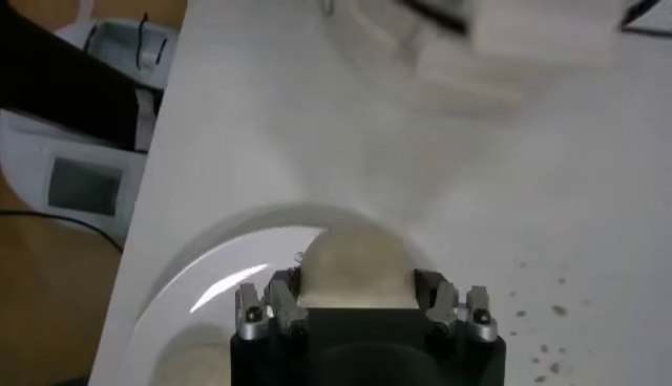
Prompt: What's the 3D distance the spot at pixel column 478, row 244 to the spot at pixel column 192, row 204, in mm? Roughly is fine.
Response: 299 millimetres.

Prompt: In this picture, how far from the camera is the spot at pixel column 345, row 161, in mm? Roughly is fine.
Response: 365 millimetres.

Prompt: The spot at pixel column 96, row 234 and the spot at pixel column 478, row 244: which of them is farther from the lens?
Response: The spot at pixel column 96, row 234.

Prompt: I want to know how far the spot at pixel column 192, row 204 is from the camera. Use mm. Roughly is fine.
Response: 351 millimetres.

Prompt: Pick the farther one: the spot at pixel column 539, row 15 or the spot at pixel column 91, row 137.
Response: The spot at pixel column 91, row 137.

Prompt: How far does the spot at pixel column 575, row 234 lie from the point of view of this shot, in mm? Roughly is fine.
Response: 367 millimetres.

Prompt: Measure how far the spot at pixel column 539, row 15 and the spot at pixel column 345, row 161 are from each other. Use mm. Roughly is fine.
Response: 218 millimetres.

